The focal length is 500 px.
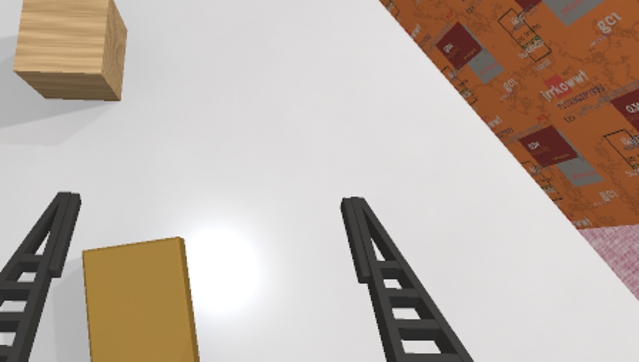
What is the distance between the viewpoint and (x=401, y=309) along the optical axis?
0.232 m

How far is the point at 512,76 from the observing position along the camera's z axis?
76.8cm

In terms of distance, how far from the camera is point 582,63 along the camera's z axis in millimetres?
660

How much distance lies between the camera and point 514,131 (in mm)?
850

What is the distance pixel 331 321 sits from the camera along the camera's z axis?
0.226m

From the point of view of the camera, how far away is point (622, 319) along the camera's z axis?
24.8 centimetres

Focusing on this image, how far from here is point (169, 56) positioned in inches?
9.07

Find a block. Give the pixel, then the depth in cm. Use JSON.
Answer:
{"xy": [141, 325], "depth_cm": 18.6}

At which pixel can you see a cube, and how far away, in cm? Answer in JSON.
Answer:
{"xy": [72, 44], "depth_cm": 18.6}

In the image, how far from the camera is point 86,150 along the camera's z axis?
0.216m
